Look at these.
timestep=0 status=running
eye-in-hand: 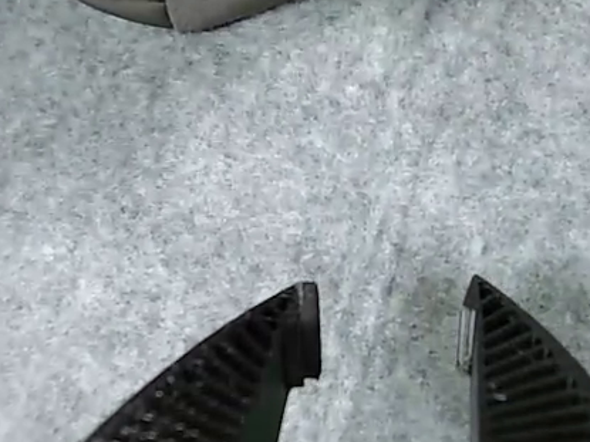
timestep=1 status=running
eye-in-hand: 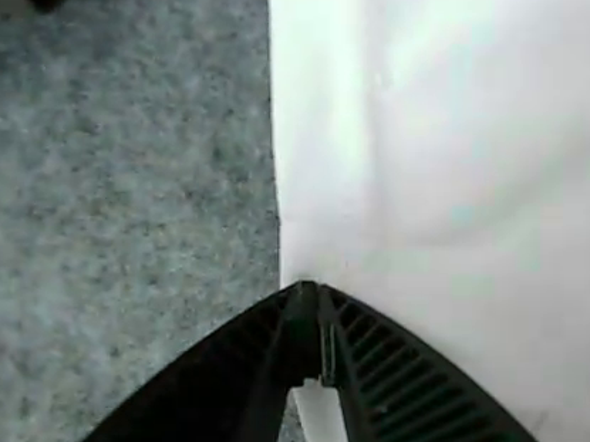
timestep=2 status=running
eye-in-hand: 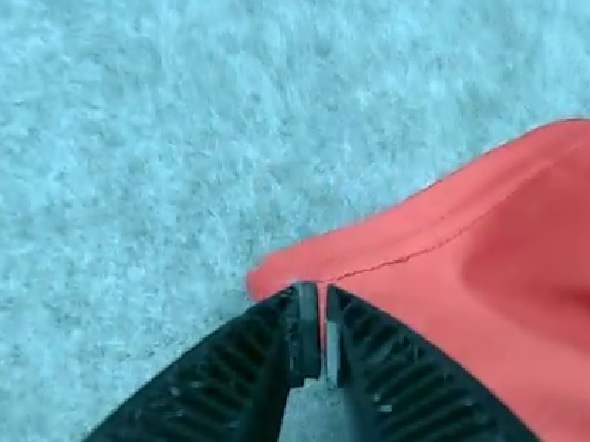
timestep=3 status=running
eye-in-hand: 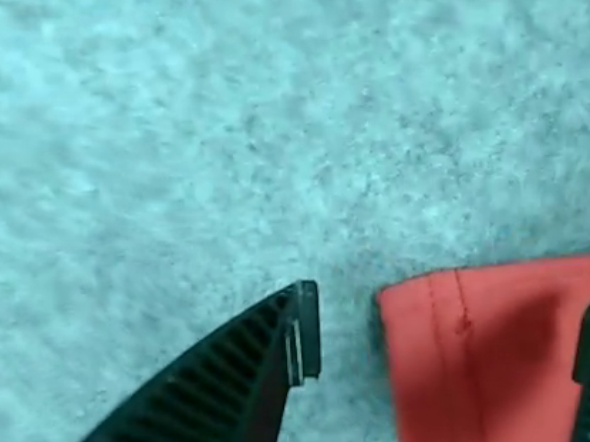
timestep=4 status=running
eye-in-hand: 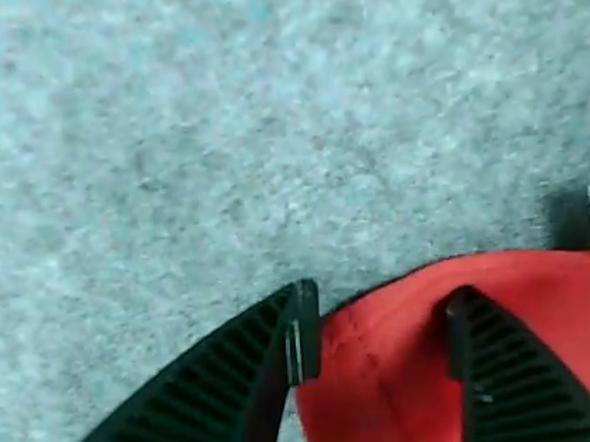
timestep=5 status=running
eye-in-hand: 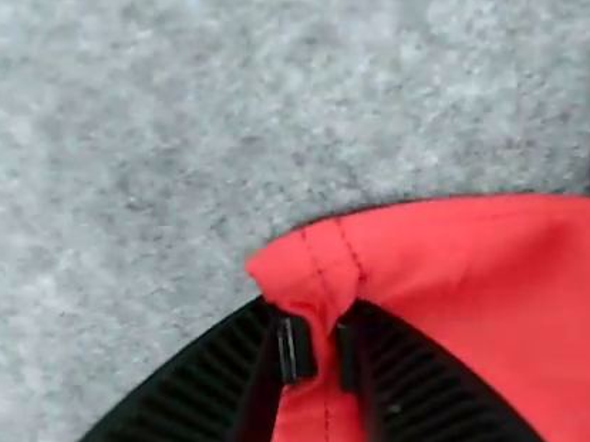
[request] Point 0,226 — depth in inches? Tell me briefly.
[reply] I'd say 4.4 in.
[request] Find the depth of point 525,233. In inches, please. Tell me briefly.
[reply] About 4.1 in.
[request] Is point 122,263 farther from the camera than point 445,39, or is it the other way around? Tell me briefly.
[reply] Point 122,263 is more distant.
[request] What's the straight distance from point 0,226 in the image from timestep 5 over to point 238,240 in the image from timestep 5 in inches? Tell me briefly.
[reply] About 1.5 in, straight-line.
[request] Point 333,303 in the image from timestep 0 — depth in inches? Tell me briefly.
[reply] About 6.0 in from the camera.
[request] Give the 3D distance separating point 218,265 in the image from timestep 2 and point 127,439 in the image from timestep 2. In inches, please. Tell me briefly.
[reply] The distance is about 3.8 in.
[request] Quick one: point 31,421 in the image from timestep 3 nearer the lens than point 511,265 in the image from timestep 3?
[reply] No.
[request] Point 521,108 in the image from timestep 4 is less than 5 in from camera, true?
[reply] Yes.
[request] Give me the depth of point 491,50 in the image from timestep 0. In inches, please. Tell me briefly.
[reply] I'd estimate 5.6 in.
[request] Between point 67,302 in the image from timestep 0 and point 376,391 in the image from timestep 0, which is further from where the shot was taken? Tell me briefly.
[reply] Point 67,302 in the image from timestep 0.
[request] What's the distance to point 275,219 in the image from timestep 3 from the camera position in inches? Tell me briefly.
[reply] I'd estimate 5.3 in.
